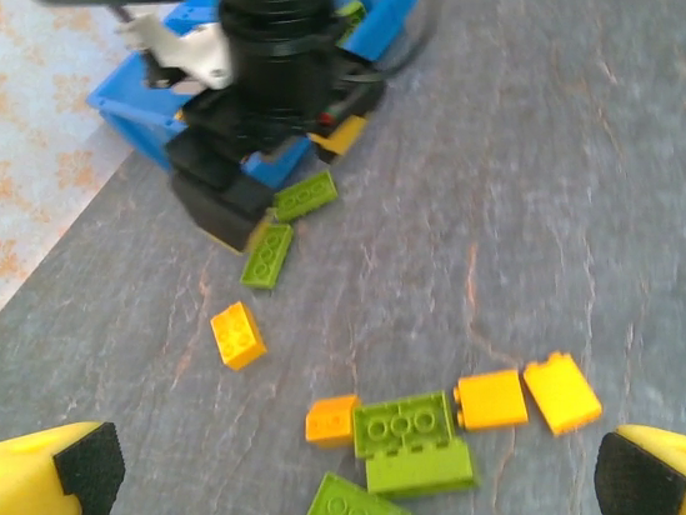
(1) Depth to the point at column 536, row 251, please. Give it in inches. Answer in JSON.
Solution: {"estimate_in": 14.5}
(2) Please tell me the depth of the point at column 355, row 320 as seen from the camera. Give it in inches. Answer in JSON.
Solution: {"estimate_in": 15.6}
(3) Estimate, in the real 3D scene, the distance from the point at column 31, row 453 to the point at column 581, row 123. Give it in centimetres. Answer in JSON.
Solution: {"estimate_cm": 44.7}
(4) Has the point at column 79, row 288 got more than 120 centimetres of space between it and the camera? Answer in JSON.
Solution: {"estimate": false}
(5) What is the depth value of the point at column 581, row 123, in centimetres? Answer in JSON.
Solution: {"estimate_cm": 41.5}
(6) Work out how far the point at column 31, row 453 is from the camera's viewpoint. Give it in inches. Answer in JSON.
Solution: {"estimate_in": 3.0}
